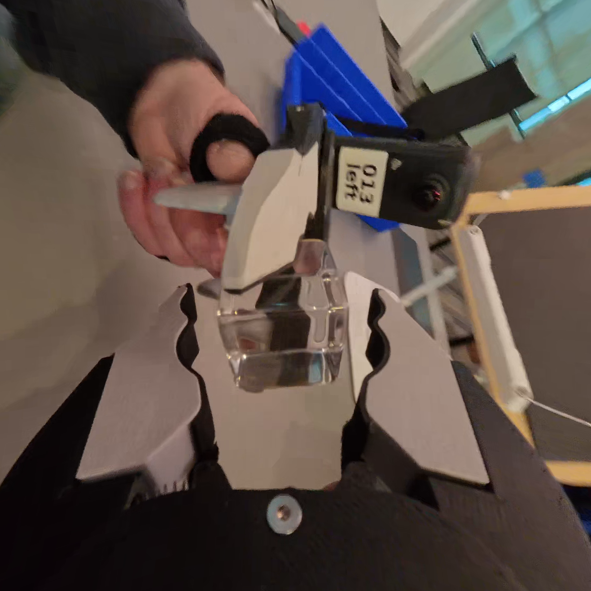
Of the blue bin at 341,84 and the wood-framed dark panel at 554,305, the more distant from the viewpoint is the blue bin.
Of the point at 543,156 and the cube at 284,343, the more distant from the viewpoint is the point at 543,156.
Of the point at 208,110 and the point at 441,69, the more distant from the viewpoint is the point at 441,69.
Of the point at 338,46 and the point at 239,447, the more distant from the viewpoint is the point at 338,46.
